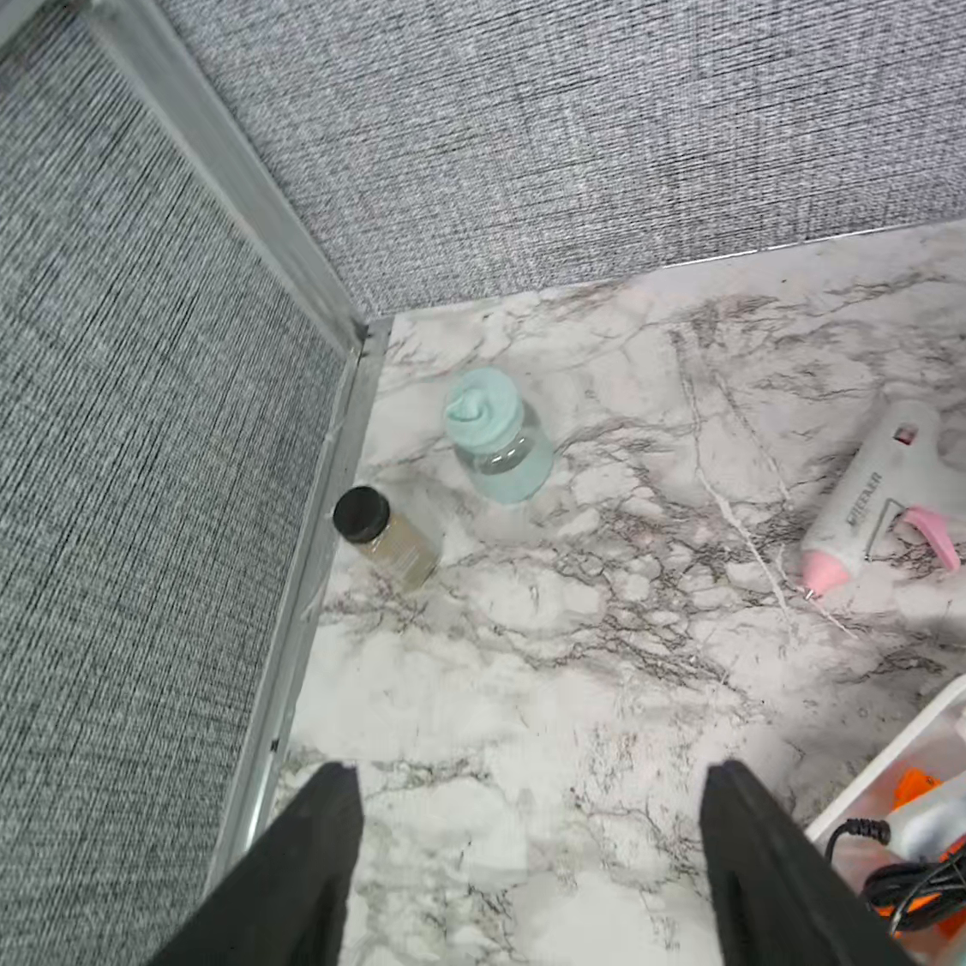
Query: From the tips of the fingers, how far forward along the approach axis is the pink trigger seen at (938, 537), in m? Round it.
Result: 0.27 m
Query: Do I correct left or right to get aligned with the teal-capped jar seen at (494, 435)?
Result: left
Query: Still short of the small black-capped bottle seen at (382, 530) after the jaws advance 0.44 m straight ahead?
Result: no
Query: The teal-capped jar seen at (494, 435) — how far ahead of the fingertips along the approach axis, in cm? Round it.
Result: 35 cm
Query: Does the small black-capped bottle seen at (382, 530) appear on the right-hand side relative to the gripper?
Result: no
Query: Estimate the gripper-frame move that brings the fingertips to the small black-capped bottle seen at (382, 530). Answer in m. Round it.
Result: 0.10 m left; 0.16 m down; 0.31 m forward
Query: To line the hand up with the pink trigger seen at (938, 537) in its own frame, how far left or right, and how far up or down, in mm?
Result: 286 mm right; 132 mm down
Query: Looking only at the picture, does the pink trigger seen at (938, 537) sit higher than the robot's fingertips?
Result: yes
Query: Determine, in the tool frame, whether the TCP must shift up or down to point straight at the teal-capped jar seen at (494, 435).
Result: down
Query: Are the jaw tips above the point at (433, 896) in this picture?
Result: yes
